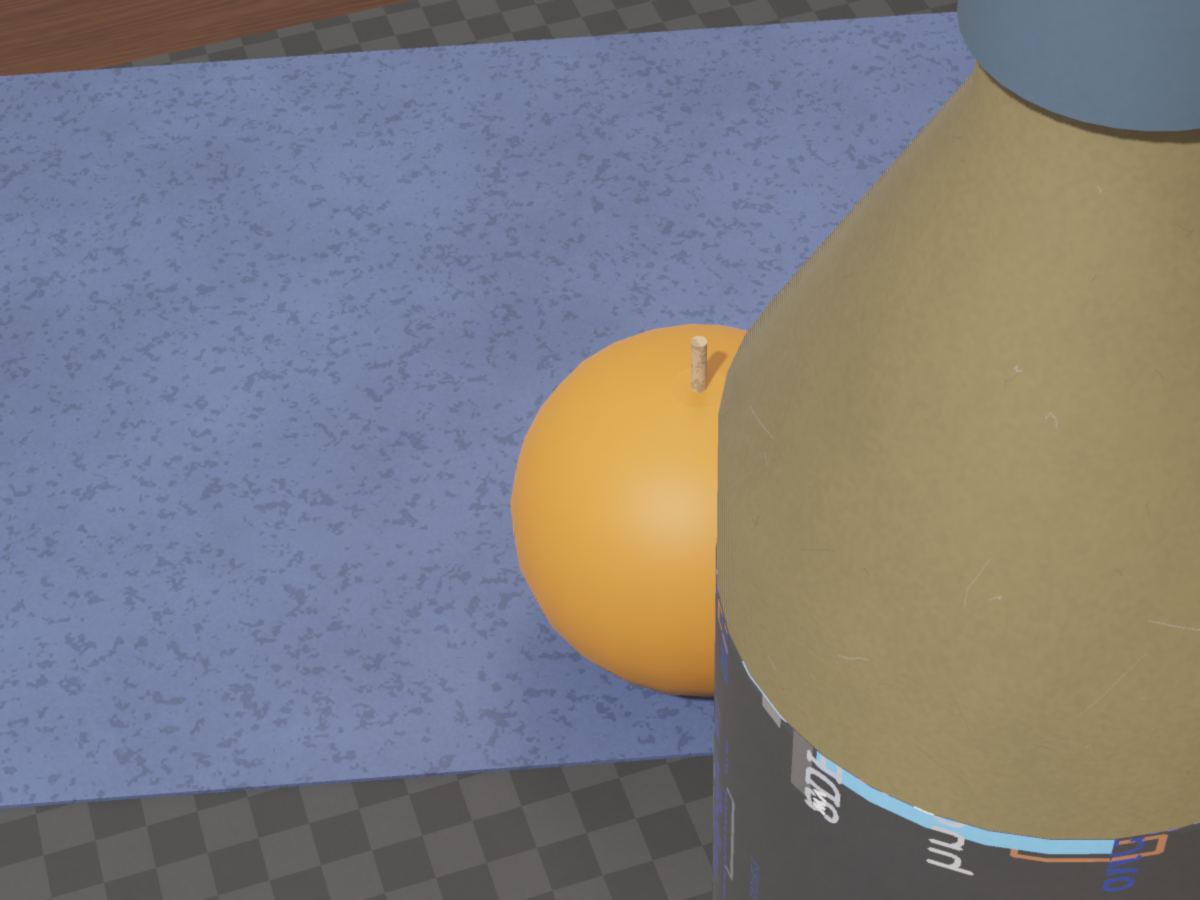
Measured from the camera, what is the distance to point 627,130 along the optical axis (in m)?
0.487

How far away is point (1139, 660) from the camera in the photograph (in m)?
0.197

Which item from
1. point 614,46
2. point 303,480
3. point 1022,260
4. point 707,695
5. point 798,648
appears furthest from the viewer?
point 614,46

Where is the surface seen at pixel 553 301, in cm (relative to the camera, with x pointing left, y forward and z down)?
(0.9, 45.0, -3.0)

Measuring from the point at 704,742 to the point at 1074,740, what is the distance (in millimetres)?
176

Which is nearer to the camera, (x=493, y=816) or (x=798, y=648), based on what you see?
(x=798, y=648)

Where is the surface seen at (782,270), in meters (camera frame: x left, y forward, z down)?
(-0.038, 0.455, -0.037)

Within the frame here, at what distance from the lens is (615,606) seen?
34.8cm

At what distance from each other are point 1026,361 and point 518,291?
26.9 cm

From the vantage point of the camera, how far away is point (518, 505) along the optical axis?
0.363m

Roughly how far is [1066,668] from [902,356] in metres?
0.032

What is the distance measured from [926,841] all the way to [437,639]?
0.182 metres

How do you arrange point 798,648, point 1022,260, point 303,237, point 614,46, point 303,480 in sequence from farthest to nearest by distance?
1. point 614,46
2. point 303,237
3. point 303,480
4. point 798,648
5. point 1022,260

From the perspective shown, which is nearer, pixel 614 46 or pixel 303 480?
pixel 303 480

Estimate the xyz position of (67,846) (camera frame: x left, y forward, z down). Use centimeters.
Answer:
(8.8, 36.5, 6.6)

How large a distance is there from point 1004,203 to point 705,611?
16.4 centimetres

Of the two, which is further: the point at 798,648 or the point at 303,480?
the point at 303,480

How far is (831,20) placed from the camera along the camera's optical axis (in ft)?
1.682

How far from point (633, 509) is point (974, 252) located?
0.514 ft

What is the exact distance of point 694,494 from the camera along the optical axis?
342 mm

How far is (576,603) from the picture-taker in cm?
35.3

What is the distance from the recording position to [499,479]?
0.417 meters

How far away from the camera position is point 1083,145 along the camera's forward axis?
0.594 ft
